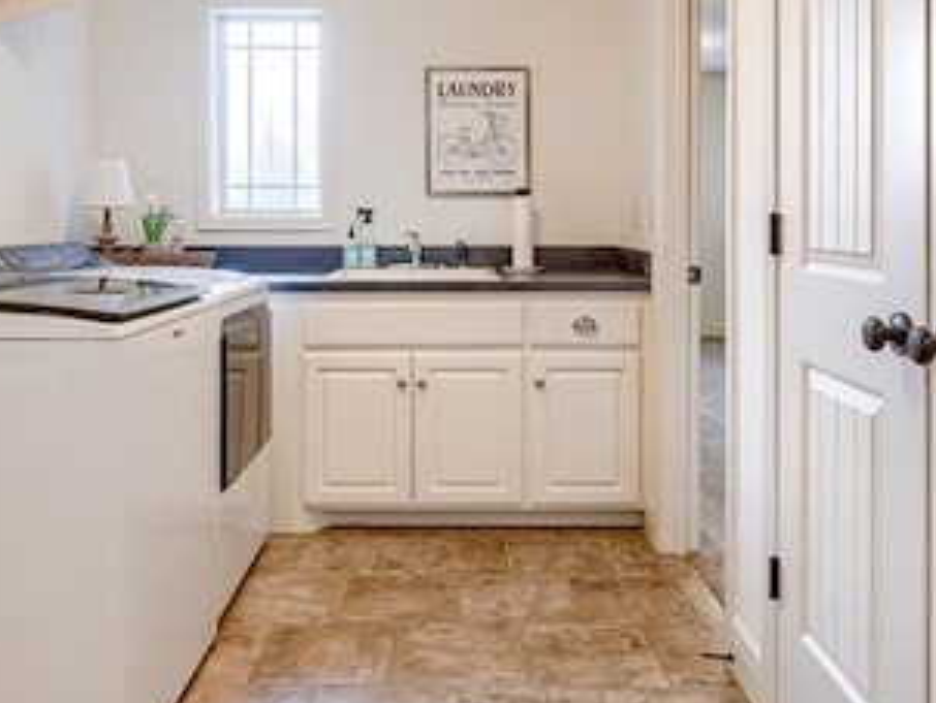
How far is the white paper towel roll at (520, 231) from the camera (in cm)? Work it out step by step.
Edge pixels: (522, 188), (522, 275)
Real span ~ 32.4 cm
Span in the image = 275 - 188 = 87 px
Focal length ~ 910 px
Distance from the camera = focal length * real span / span in the image = 910 * 32.4 / 87 = 338.9 cm
